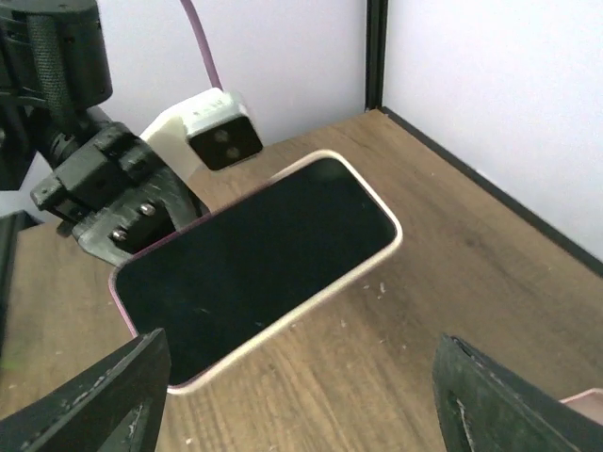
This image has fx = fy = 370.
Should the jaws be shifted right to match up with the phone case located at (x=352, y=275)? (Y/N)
Y
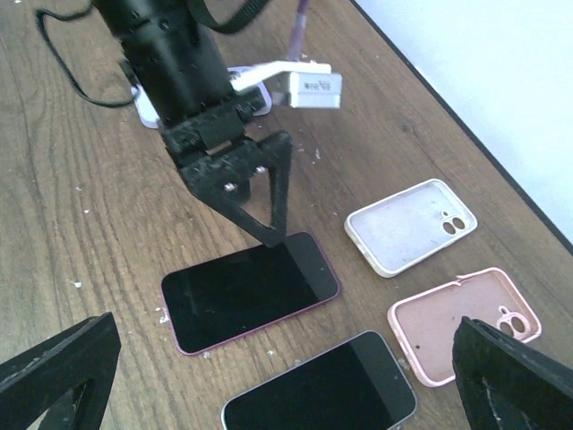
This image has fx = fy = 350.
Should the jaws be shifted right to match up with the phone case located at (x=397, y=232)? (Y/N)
Y
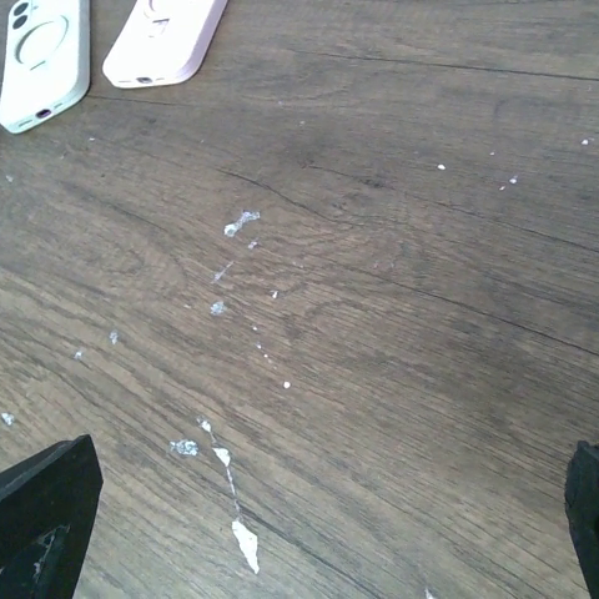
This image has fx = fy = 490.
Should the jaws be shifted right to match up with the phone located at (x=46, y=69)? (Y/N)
N
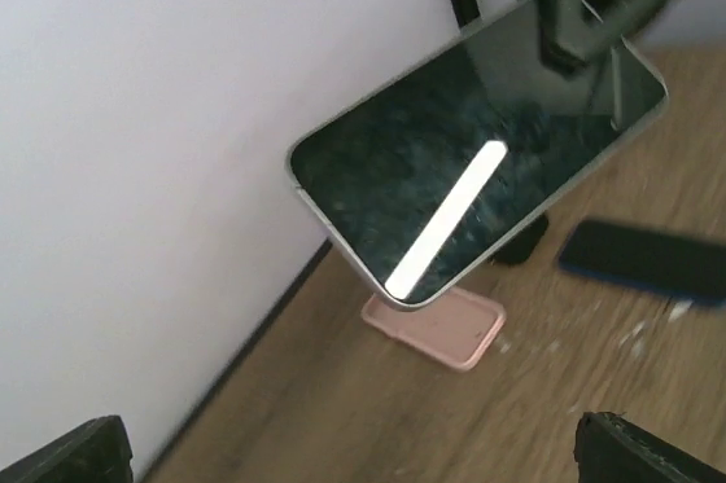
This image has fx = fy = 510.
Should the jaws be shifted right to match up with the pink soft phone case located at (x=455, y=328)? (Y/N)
Y
